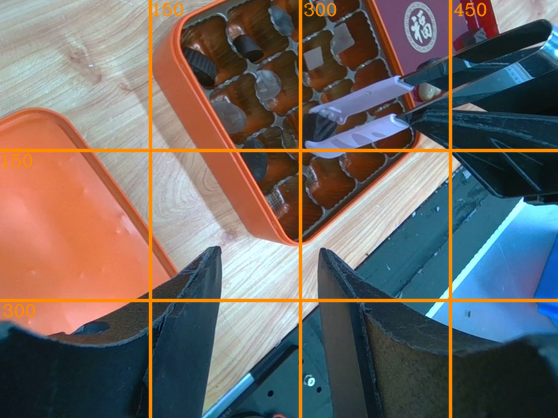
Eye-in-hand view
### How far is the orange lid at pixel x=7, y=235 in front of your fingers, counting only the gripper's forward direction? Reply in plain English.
Depth-wise, along the approach, the orange lid at pixel x=7, y=235 lies in front of the fingers by 0.06 m.

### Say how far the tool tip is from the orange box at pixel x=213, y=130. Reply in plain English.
The distance separating the orange box at pixel x=213, y=130 from the fingertips is 0.14 m.

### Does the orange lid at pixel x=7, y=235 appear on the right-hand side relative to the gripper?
No

